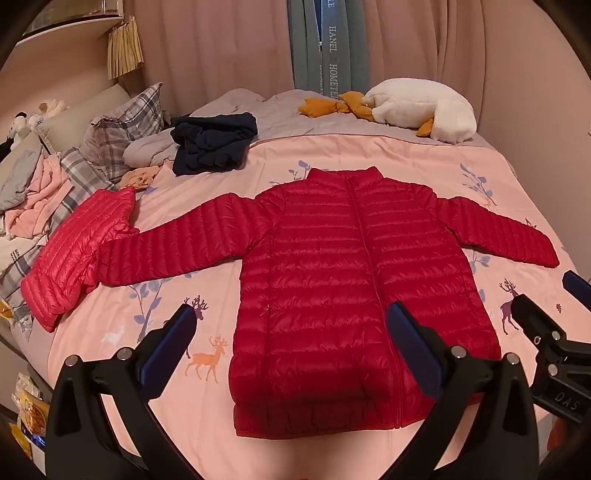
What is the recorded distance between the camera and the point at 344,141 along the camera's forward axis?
0.653m

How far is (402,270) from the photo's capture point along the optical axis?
1.111ft

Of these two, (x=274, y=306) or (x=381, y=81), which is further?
(x=381, y=81)

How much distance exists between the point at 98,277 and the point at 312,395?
0.497 m

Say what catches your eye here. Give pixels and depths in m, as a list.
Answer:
- red quilted jacket [332,281]: 0.339 m
- pink bedspread [175,409]: 0.222 m
- white stuffed goose [424,109]: 0.625 m
- bed [424,163]: 0.623 m
- dark navy garment [211,144]: 0.632 m

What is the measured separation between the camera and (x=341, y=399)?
0.689 feet

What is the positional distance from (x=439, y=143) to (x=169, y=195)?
36.13 inches

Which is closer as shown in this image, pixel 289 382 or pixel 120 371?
pixel 120 371

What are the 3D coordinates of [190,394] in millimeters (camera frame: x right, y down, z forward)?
(-144, 217, 242)

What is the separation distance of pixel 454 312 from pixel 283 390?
0.270 m

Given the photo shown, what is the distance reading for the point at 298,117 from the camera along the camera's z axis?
34.10 inches

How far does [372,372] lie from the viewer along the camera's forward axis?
221 millimetres

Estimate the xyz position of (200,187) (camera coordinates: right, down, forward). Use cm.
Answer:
(-27.5, -15.5, 62.6)

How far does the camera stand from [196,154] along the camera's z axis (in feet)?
2.129

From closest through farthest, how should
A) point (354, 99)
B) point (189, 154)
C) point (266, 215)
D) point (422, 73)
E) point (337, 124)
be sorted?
point (266, 215) < point (189, 154) < point (337, 124) < point (354, 99) < point (422, 73)

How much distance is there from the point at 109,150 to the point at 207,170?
19.21 inches

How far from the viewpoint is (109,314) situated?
13.11 inches

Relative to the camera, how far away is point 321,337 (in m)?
0.273
